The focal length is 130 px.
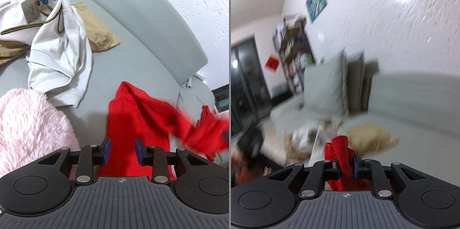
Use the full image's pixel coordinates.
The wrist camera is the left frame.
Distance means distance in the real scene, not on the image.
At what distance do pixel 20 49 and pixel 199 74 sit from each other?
945mm

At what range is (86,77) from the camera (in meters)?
0.26

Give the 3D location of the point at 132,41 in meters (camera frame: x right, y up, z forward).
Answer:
(0.076, 0.316, 0.498)

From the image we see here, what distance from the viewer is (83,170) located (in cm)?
6.8

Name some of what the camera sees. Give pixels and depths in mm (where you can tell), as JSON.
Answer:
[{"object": "fluffy pink sleeve", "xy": [24, 132]}, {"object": "grey sofa seat", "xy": [103, 70], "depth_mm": 333}, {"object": "white garment", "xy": [59, 61], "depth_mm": 189}]

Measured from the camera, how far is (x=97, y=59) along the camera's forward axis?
333 millimetres

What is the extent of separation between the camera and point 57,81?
0.18 m

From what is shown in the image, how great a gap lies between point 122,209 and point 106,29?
0.42 meters

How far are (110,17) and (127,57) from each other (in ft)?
0.79

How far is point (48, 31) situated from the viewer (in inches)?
6.07

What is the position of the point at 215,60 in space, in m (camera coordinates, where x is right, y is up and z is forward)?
(0.688, 0.371, 0.640)

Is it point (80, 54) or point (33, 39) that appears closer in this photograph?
point (33, 39)

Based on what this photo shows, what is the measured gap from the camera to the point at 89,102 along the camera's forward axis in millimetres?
259

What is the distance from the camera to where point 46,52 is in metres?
0.17

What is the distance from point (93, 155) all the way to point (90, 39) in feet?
0.93

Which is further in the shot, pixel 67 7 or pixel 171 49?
pixel 171 49

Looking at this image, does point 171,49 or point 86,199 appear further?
point 171,49

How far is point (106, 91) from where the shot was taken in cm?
31.2
